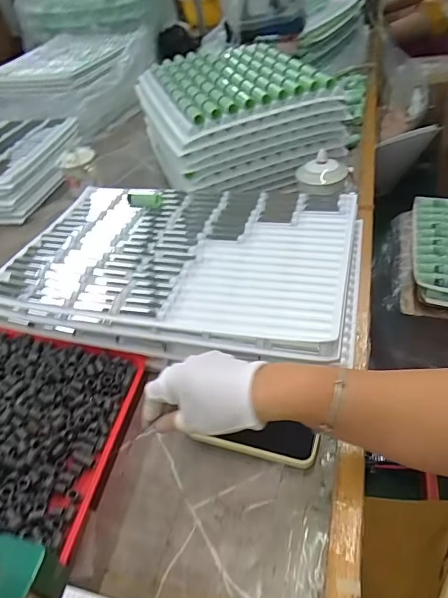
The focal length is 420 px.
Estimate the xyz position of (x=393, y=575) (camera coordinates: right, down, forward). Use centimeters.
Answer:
(17.6, 28.5, 43.8)

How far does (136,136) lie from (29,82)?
1.104 feet

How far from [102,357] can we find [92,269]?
131mm

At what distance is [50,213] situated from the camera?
969 millimetres

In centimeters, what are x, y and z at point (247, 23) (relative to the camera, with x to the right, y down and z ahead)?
(5.6, -66.4, 101.0)

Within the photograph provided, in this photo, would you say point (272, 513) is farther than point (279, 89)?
No

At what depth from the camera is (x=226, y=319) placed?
50.5 cm

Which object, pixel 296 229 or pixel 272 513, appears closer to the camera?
pixel 272 513

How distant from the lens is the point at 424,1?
2.22m

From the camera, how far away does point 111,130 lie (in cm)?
123.0

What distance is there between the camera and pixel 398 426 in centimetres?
35.3

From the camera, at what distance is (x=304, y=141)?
29.48 inches

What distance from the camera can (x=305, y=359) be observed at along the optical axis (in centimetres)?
46.6

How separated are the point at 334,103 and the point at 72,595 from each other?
0.76m

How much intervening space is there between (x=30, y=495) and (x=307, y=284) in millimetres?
393

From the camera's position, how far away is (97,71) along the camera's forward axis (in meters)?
1.16

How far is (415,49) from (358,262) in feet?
6.84

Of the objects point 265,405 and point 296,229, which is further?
point 296,229

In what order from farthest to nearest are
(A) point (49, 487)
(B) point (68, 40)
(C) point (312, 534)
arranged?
(B) point (68, 40)
(A) point (49, 487)
(C) point (312, 534)

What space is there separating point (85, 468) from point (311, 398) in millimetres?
281

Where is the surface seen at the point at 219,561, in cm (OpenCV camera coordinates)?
(-0.4, 24.8, 40.5)

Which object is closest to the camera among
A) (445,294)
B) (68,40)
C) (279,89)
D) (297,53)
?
(279,89)

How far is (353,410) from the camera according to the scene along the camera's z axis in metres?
0.36
